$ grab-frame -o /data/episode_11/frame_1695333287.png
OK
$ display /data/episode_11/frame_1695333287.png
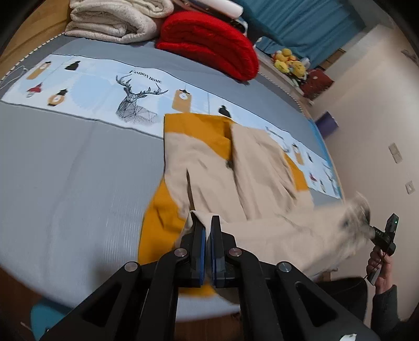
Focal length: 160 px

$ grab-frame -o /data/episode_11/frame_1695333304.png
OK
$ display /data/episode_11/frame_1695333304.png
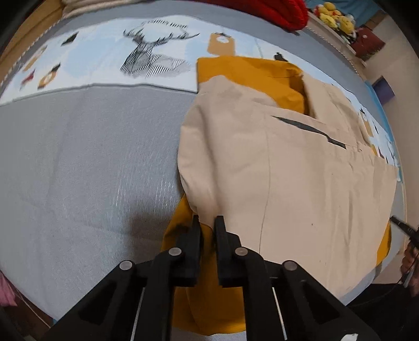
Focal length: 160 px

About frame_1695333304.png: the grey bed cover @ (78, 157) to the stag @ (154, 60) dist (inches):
7.8
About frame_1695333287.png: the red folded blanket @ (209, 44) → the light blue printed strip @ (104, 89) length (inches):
21.7
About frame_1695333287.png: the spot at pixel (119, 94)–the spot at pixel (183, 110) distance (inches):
7.9
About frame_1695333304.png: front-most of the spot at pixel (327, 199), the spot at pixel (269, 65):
spot at pixel (327, 199)
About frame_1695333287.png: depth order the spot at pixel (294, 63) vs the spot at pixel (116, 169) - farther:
spot at pixel (294, 63)
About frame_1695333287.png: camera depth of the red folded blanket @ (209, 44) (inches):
23.1
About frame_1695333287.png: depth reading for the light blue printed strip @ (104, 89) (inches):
13.5
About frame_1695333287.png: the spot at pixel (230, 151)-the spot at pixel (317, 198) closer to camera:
spot at pixel (230, 151)
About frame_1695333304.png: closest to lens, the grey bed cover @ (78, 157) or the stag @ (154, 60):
grey bed cover
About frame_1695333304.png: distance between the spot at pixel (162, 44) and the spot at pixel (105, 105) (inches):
7.0
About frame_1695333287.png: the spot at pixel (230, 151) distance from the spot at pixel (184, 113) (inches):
6.7
